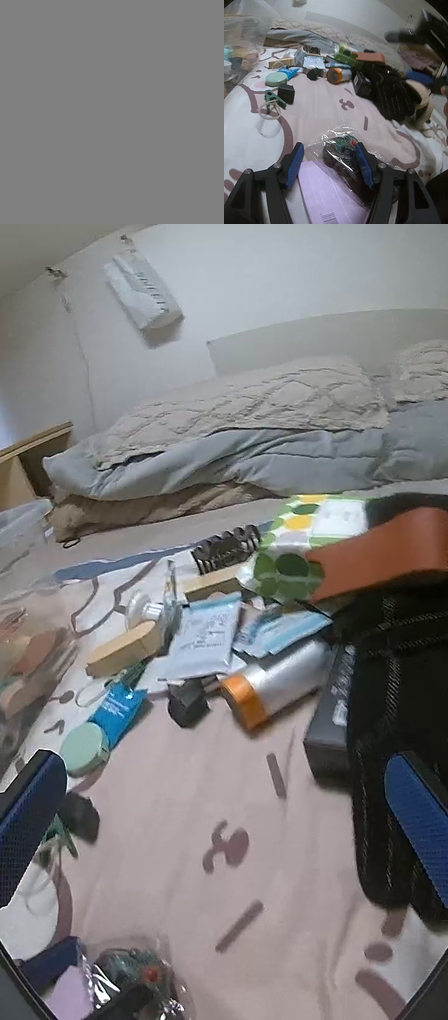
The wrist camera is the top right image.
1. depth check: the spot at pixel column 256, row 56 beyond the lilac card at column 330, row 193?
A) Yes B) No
A
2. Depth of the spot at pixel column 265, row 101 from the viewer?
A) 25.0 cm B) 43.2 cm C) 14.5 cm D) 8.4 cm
C
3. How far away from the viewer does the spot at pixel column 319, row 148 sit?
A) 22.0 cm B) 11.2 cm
B
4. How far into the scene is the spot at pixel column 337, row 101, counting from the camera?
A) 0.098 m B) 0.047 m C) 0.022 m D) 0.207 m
D
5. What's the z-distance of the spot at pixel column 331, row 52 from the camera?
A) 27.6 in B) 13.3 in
A
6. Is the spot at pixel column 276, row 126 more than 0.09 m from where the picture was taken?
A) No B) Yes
B
